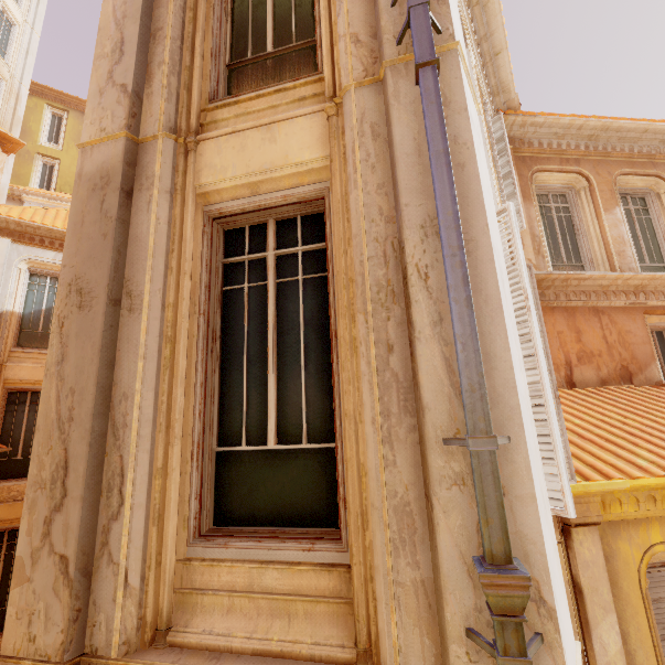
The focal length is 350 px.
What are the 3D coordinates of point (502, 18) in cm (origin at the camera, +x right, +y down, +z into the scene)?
(304, -562, 639)

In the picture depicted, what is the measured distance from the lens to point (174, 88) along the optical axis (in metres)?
3.28

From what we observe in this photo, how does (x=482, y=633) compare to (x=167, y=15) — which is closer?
(x=482, y=633)

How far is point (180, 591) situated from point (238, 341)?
1.79m

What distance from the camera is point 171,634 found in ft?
7.34

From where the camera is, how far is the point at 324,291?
289 cm

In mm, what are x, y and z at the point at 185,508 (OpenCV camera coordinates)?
(-1054, 1268, 2514)

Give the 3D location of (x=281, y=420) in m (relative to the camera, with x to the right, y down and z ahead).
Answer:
(-0.39, 0.68, 2.72)

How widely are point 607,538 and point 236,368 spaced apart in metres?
5.04

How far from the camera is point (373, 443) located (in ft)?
6.85

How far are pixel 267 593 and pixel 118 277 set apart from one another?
253 centimetres

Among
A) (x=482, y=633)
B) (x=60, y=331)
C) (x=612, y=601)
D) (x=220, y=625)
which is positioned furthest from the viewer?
(x=612, y=601)

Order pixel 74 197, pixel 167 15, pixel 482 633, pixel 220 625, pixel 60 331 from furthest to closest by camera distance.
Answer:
pixel 167 15 → pixel 74 197 → pixel 60 331 → pixel 220 625 → pixel 482 633

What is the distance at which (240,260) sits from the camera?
3145 mm

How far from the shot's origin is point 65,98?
78.1ft

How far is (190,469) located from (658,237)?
11.8 meters

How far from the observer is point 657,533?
178 inches

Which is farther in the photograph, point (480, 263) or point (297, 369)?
point (297, 369)

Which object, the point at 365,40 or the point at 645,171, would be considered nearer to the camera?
the point at 365,40

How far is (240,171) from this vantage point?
3021 mm

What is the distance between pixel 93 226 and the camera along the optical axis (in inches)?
114

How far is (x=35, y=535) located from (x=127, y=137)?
3162mm

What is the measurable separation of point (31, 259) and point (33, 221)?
1224 mm
